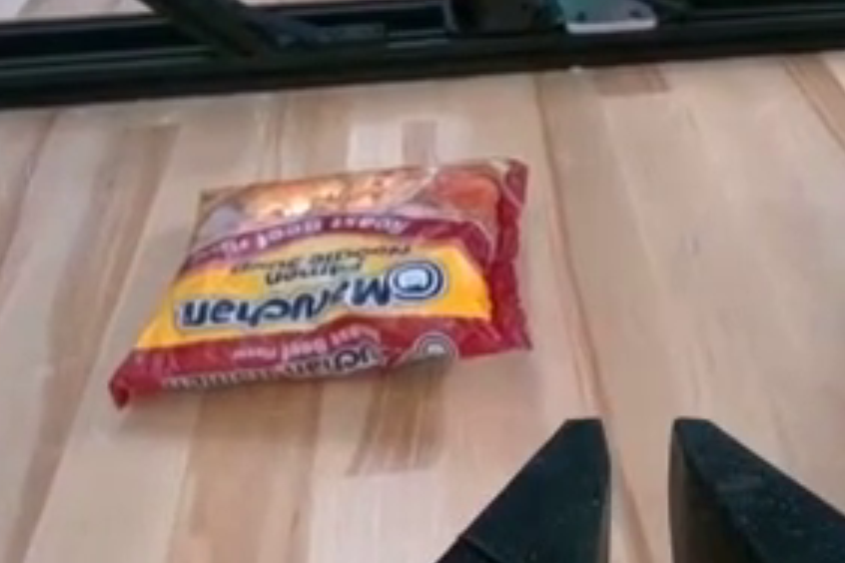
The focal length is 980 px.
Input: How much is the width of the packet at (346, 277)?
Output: 12.9 centimetres
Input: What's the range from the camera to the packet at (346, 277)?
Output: 35.0 centimetres
